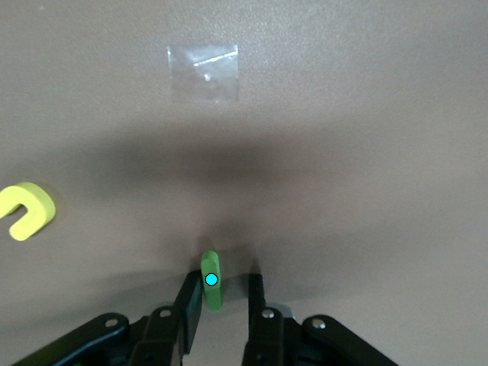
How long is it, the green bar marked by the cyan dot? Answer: About 33 mm.
